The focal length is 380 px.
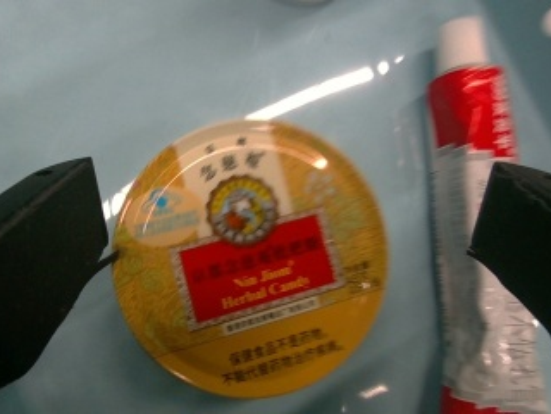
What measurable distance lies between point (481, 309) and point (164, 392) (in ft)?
0.315

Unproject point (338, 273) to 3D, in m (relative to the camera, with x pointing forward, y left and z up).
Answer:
(0.097, -0.016, -0.017)

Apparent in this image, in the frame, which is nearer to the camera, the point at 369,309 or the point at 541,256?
the point at 541,256

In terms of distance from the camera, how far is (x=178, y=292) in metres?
0.092

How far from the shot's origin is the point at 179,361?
91 millimetres

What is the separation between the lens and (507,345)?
0.348 feet

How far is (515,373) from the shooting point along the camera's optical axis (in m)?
0.106

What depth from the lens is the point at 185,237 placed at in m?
0.093

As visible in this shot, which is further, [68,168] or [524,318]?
[524,318]

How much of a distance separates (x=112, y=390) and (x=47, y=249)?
0.066 meters

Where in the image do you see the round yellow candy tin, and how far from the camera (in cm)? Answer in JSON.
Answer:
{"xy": [248, 257], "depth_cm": 9.4}

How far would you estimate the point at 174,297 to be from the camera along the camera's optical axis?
0.301 ft

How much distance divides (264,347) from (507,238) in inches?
2.37

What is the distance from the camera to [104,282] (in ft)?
0.372

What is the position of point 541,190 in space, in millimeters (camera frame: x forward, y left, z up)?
(71, -50, 3)

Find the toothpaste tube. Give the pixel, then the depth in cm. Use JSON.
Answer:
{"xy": [453, 252], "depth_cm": 11.5}

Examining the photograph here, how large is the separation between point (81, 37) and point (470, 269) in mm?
142

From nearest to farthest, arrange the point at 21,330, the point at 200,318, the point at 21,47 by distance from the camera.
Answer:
1. the point at 21,330
2. the point at 200,318
3. the point at 21,47

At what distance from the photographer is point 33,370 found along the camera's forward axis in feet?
0.355
